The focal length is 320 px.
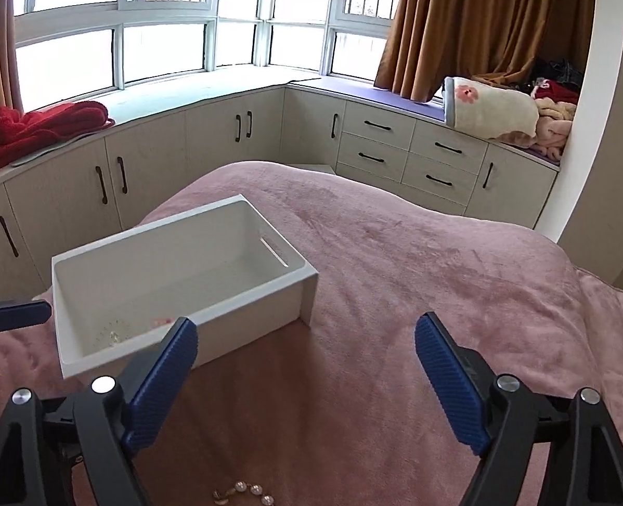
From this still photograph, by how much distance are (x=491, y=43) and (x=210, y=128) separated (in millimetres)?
1587

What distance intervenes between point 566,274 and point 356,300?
0.40 m

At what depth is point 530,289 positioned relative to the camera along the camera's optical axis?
418 millimetres

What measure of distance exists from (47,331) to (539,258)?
31.64 inches

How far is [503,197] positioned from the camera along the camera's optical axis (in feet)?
4.28

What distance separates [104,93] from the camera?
1191 millimetres

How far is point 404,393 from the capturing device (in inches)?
13.30

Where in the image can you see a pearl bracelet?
(269, 501)

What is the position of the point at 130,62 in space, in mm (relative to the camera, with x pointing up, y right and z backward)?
(988, -958, -1260)

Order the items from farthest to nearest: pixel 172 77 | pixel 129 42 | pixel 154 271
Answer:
pixel 172 77, pixel 129 42, pixel 154 271

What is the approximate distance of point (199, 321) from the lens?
284mm

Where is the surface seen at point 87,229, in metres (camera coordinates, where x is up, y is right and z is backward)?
(0.062, -0.717, -0.837)

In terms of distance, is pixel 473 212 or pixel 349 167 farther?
pixel 349 167

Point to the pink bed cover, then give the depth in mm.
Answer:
[464,301], 436 mm

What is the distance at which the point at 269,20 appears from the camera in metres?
1.90

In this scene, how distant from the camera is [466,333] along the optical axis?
393mm

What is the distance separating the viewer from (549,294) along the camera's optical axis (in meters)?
0.41

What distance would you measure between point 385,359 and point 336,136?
1388 mm

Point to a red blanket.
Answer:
(27, 130)
